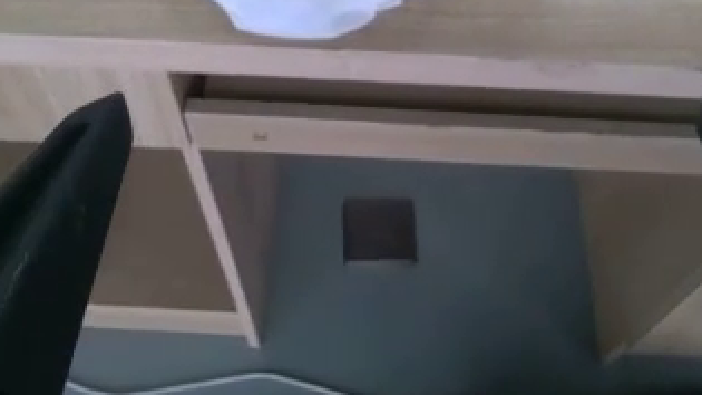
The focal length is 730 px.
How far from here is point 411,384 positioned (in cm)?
103.5

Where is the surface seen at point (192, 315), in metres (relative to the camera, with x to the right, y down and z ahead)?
(-0.206, 0.154, 0.968)

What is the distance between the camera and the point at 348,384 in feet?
3.388

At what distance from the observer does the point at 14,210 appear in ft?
0.328

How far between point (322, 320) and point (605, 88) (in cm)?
70.2

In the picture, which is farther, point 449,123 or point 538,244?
point 538,244

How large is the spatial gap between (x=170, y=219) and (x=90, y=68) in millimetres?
556

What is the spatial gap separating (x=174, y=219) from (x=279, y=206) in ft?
0.655

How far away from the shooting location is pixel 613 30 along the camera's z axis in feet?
1.459

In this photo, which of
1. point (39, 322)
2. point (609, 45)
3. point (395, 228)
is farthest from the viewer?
point (395, 228)

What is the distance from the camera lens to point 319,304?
42.70 inches

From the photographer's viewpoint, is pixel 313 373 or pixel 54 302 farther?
pixel 313 373

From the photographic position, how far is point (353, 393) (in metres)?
1.027

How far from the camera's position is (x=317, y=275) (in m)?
1.105

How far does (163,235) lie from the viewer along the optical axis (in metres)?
0.998

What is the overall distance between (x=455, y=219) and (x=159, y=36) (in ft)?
2.589

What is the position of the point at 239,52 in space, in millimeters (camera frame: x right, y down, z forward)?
(-66, -86, 432)

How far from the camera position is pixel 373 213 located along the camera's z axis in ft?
3.750

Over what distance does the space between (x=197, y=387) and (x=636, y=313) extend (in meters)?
0.584

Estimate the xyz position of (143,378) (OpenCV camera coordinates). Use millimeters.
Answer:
(-287, 250, 1032)

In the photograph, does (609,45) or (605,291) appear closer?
(609,45)

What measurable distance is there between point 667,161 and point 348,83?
0.813 feet

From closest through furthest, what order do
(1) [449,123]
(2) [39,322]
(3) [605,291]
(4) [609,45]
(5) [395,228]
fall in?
(2) [39,322] → (4) [609,45] → (1) [449,123] → (3) [605,291] → (5) [395,228]
